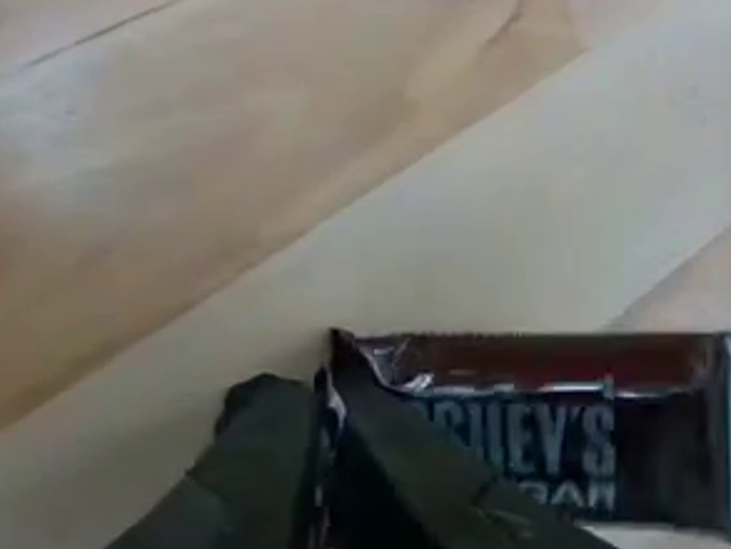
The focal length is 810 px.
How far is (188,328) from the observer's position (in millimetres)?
86

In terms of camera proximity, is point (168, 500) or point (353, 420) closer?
point (168, 500)

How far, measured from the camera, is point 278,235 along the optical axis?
89 millimetres

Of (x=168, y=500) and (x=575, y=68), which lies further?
(x=575, y=68)

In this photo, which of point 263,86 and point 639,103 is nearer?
point 263,86

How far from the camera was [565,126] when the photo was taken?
10.7cm

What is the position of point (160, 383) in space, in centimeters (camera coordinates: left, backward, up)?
(2.2, -8.6, -1.2)

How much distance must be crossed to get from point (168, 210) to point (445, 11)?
0.04m

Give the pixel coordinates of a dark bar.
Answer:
(572, 432)

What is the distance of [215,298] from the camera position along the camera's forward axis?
87 millimetres

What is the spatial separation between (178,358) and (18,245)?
21mm

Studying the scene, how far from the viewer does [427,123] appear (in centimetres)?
9.6

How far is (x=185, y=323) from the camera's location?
86 millimetres

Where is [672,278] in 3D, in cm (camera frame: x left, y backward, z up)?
(-4.4, -12.5, 0.0)

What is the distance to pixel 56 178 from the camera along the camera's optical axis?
0.246ft

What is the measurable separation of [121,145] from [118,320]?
18mm

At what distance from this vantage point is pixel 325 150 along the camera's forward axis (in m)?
0.09

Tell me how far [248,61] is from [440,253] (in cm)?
3.4
